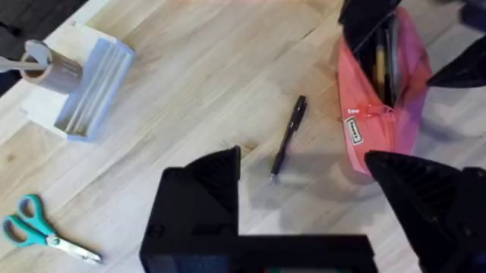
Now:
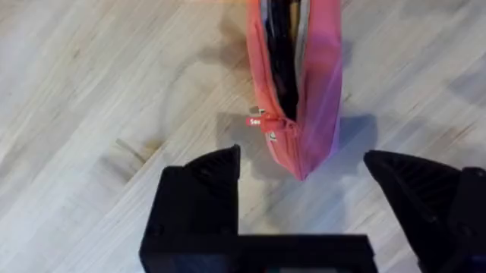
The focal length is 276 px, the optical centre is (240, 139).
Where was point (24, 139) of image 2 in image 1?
[155, 132]
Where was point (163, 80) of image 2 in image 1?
[267, 98]
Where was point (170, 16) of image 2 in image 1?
[279, 56]
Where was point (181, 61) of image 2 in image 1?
[283, 86]
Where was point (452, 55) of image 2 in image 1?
out of view
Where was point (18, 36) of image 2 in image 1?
[172, 62]
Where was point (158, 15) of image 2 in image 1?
[271, 55]
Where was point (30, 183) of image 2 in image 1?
[149, 166]
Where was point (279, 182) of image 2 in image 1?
[354, 189]
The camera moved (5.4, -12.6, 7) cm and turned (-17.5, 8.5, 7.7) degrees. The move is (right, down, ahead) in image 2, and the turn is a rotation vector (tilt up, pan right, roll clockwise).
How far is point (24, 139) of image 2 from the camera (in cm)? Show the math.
Match in image 1: (155, 132)
Lens distortion: small
Corrected for the turn = (155, 132) rotated by (17.5, -8.5, -7.7) degrees = (95, 57)
Parallax in y = 57 - 139 = -82 px
Pixels from centre = 57 - 139 = -82 px
Depth = (focal length * move down - pixels from centre * move ahead) / parallax = (276 * (-12.6) - (-82) * 7) / (-82) = (-3477.6 - (-574)) / (-82) = -2903.6 / (-82) = 35.4 cm
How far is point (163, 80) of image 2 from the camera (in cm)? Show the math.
Match in image 1: (267, 98)
Lens distortion: small
Corrected for the turn = (267, 98) rotated by (17.5, -8.5, -7.7) degrees = (214, 4)
Parallax in y = 4 - 80 = -76 px
Pixels from centre = 4 - 139 = -135 px
Depth = (focal length * move down - pixels from centre * move ahead) / parallax = (276 * (-12.6) - (-135) * 7) / (-76) = (-3477.6 - (-945)) / (-76) = -2532.6 / (-76) = 33.3 cm
